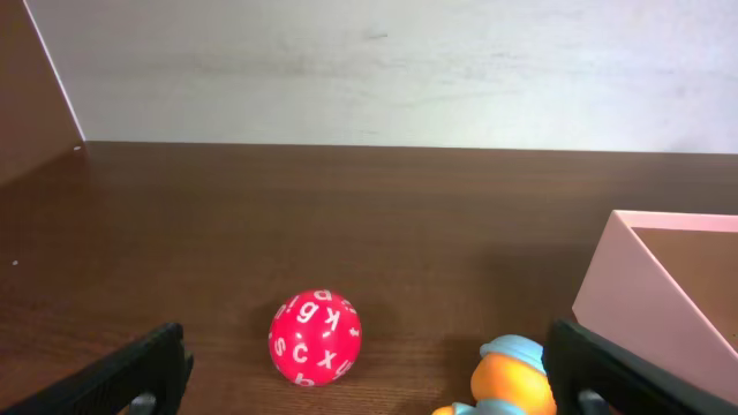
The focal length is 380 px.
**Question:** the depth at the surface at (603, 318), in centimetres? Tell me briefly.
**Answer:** The estimated depth of the surface at (603, 318) from the camera is 26.8 cm.

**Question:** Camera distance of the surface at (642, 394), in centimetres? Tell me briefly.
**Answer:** The surface at (642, 394) is at a depth of 6.2 cm.

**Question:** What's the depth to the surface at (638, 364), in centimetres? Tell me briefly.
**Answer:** The distance from the camera to the surface at (638, 364) is 6.7 cm.

